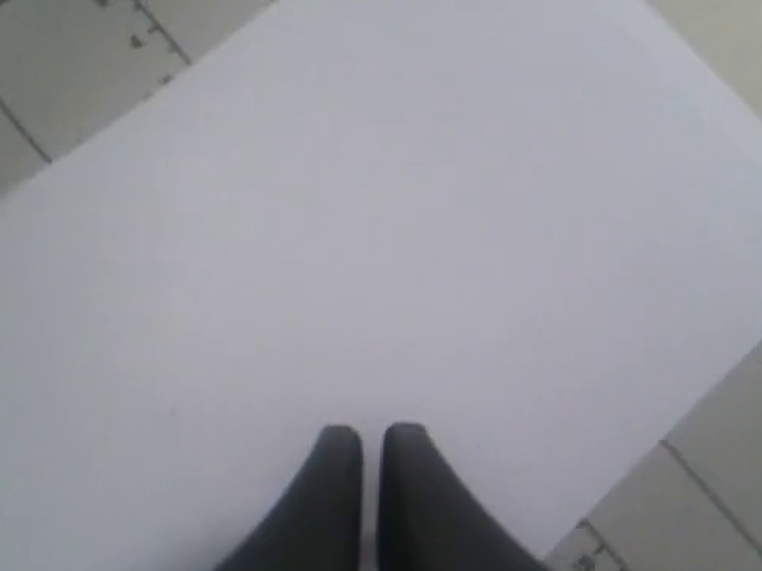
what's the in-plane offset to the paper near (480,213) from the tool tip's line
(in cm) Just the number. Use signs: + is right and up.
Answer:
(1.9, 3.9)
